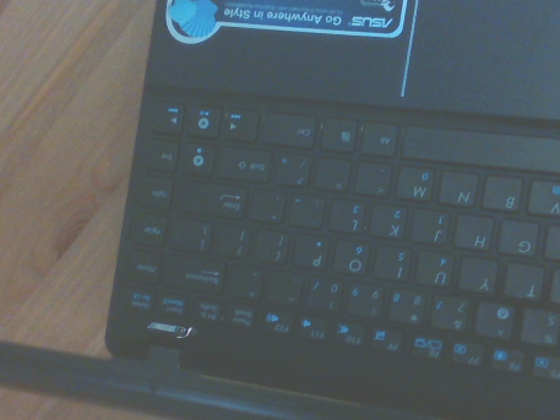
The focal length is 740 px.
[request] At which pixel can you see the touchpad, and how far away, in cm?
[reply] column 517, row 52, 32.5 cm
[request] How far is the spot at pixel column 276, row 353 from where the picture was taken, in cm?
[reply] approximately 33.4 cm
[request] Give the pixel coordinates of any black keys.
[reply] column 419, row 266
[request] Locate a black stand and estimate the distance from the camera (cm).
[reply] not in the image
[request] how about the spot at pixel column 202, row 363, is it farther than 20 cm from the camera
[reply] yes
